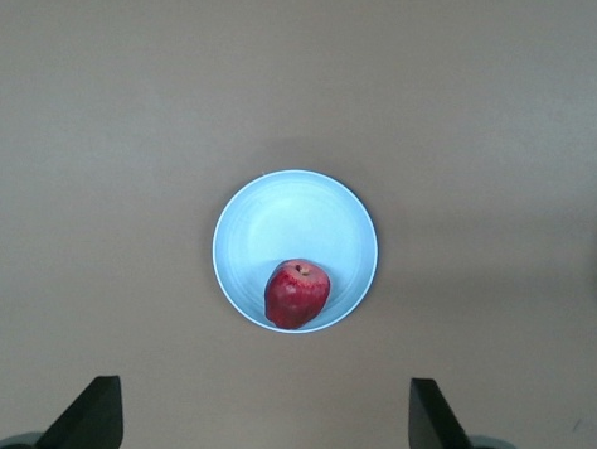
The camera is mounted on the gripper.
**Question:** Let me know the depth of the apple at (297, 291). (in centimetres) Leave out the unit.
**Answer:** 55.9

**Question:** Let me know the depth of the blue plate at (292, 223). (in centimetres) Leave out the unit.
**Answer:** 60.6

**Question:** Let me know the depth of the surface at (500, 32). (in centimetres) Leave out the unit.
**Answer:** 58.9

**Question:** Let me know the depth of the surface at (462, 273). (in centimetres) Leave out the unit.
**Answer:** 61.6

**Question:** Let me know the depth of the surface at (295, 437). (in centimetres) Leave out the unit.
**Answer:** 63.9

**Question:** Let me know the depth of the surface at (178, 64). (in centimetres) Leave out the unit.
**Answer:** 59.6

